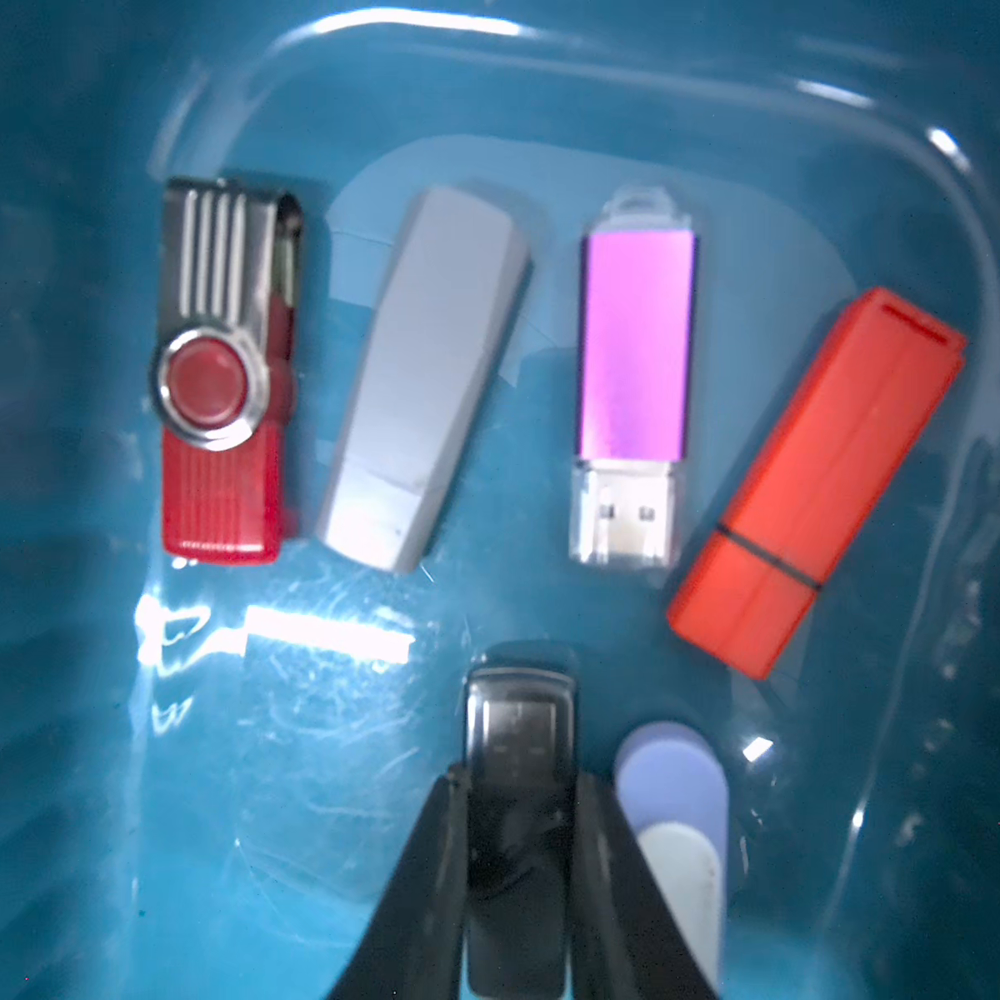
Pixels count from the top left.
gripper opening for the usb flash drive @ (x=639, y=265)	1.6 centimetres
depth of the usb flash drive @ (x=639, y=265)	8.3 centimetres
